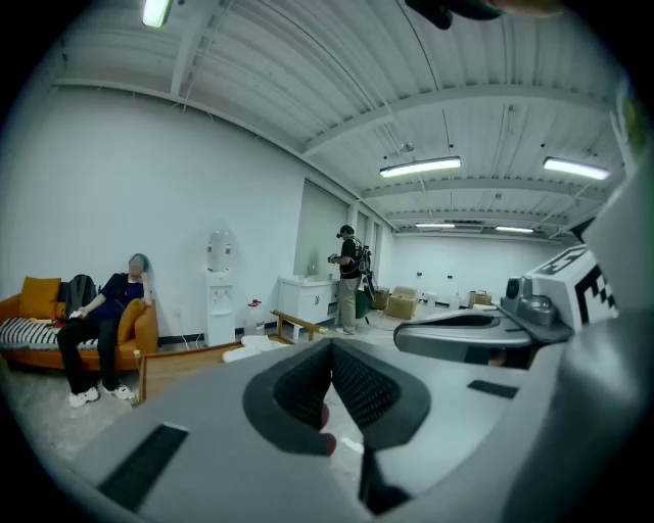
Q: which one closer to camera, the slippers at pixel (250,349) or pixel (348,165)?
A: slippers at pixel (250,349)
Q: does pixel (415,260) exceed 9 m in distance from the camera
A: No.
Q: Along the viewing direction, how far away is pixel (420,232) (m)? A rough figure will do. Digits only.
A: 4.86
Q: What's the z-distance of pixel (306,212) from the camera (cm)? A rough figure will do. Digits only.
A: 264
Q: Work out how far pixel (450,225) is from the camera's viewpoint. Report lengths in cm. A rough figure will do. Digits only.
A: 389
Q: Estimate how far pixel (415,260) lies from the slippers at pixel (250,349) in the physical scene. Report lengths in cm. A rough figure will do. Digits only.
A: 572
